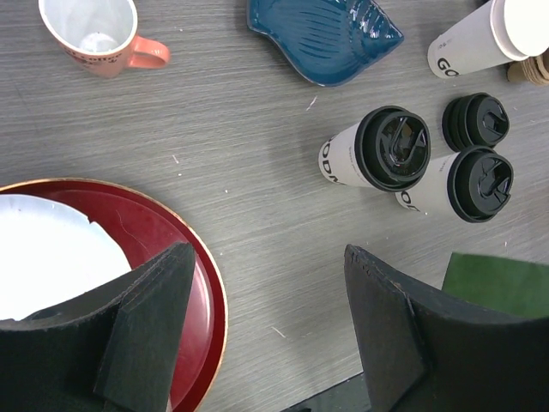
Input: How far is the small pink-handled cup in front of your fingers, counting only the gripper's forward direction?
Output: 0.267m
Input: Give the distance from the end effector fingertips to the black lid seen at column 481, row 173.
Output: 0.331m
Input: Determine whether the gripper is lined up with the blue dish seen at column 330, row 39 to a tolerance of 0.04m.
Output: no
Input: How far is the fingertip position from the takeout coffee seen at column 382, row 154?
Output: 0.219m
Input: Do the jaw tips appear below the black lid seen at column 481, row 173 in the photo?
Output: yes
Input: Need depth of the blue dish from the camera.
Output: 0.430m
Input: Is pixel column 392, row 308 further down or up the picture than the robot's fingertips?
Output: down
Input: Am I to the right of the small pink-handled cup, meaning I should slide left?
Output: yes
